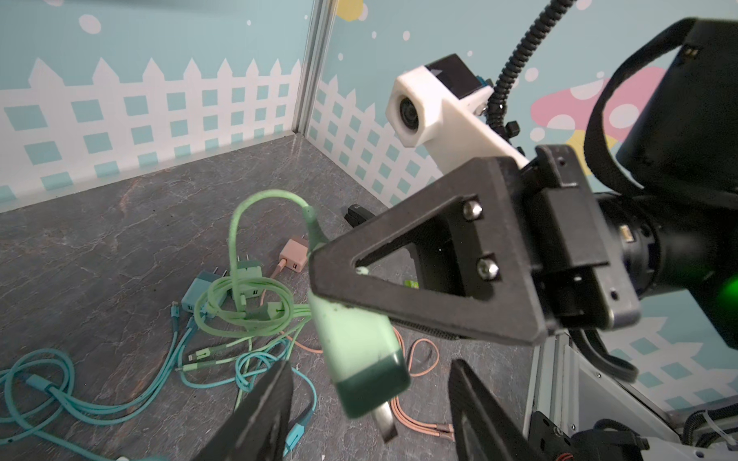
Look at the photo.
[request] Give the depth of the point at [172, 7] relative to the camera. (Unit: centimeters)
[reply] Approximately 39.0 cm.
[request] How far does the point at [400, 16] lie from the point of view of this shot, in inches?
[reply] 20.4 in or so.
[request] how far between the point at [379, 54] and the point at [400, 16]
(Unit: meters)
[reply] Around 0.074 m.
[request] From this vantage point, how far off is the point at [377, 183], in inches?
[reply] It's roughly 27.5 in from the lens.
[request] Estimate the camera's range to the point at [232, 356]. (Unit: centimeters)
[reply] Around 33.7 cm.
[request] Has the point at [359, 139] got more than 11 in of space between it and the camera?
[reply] Yes
